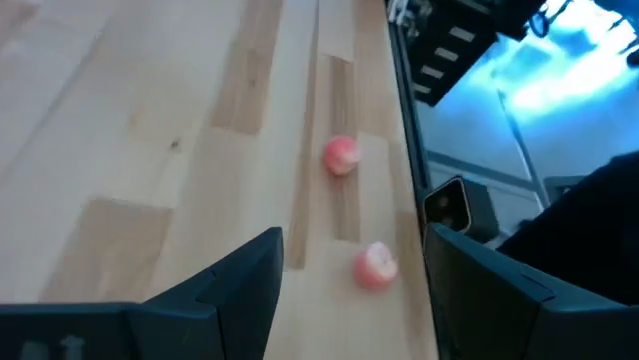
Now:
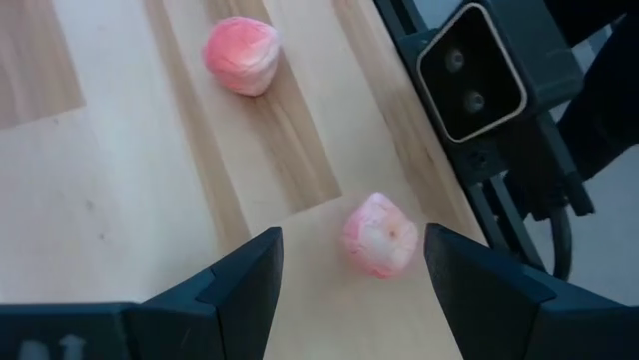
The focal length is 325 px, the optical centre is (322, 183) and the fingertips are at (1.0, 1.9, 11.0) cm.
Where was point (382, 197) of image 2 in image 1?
[385, 244]
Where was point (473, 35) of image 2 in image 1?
[454, 193]
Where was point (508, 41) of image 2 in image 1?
[469, 200]
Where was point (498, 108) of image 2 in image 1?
[458, 227]
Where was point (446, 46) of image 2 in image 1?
[440, 195]
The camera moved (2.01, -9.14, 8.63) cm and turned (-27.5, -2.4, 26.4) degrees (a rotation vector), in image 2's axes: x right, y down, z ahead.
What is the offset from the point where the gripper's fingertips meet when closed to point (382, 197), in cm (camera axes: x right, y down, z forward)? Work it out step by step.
Same point in image 1: (385, 244)
Lens distortion: small
With the camera's turn undone = (385, 244) rotated by (27.5, 2.4, -26.4) degrees = (387, 49)
Disparity in y = 49 - 197 = -148 px
Pixels from centre = 49 - 183 = -134 px
Depth = (focal length * move down - pixels from centre * move ahead) / disparity = (325 * (-9.14) - (-134) * 8.63) / (-148) = (-2970.5 - (-1156.42)) / (-148) = -1814.08 / (-148) = 12.3 cm
Right of the camera = (x - centre x) * depth / focal length = (382 - 322) * 12.3 / 325 = 2.3 cm
Down from the camera = (y - centre y) * depth / focal length = (197 - 183) * 12.3 / 325 = 0.5 cm
From the fingertips = (right, down, depth) - fingertips = (2.3, 0.5, 12.3) - (1.0, 1.9, 11.0) = (1.3, -1.4, 1.3) cm
Between the fingers? no
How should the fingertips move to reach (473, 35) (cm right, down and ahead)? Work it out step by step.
Same point in image 1: (454, 193)
Lens distortion: small
With the camera's turn undone = (454, 193) rotated by (27.5, 2.4, -26.4) degrees = (442, -48)
Disparity in y = -48 - 35 = -83 px
Pixels from centre = -48 - 183 = -231 px
Depth = (focal length * move down - pixels from centre * move ahead) / disparity = (325 * (-9.14) - (-231) * 8.63) / (-83) = (-2970.5 - (-1993.53)) / (-83) = -976.97 / (-83) = 11.8 cm
Right of the camera = (x - centre x) * depth / focal length = (473 - 322) * 11.8 / 325 = 5.5 cm
Down from the camera = (y - centre y) * depth / focal length = (35 - 183) * 11.8 / 325 = -5.4 cm
From the fingertips = (right, down, depth) - fingertips = (5.5, -5.4, 11.8) - (1.0, 1.9, 11.0) = (4.5, -7.3, 0.8) cm
Between the fingers? no
